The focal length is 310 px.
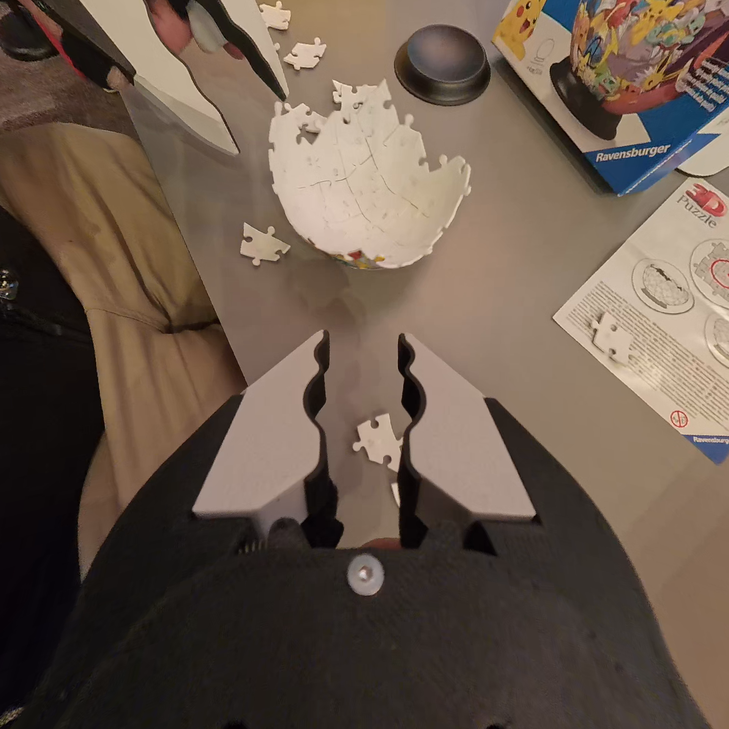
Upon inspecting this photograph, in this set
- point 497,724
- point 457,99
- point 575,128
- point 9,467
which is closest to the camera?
point 497,724

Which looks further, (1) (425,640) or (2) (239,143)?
(2) (239,143)

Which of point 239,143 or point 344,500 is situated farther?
point 239,143

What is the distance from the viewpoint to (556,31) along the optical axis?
0.799 ft

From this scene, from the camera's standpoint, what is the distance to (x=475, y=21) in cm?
30.9

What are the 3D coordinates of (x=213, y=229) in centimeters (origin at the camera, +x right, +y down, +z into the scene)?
(-11.7, -10.5, 23.8)

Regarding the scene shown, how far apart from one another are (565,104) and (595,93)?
0.072ft

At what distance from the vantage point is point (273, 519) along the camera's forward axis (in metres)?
0.064

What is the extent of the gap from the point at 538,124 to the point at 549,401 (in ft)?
0.839

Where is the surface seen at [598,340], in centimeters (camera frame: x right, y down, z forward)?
(17.5, -1.8, 22.9)

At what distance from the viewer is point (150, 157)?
0.820 feet

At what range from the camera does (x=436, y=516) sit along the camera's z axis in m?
0.070

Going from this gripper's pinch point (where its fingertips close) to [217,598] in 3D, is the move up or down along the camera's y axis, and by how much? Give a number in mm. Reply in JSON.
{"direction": "down", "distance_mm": 50}

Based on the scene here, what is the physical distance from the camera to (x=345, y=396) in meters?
0.212

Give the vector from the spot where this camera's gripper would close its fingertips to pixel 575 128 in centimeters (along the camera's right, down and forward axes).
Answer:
(17.5, -18.2, 10.2)

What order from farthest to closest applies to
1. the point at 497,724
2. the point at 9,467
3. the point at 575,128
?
the point at 575,128 → the point at 9,467 → the point at 497,724

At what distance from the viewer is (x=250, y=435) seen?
80 millimetres

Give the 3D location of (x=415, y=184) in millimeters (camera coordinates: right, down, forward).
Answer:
(36, -126, 214)

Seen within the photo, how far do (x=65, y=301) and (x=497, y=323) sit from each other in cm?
29.7

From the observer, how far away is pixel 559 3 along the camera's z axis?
236 mm

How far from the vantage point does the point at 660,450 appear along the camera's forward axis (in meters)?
0.213

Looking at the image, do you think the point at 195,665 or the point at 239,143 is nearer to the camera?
the point at 195,665

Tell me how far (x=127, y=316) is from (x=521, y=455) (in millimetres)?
270

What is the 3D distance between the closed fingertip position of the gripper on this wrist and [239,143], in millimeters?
228

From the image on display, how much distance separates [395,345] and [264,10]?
13.89 inches

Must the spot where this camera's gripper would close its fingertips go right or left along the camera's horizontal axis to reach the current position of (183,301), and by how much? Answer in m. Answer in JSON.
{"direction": "left", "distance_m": 0.170}
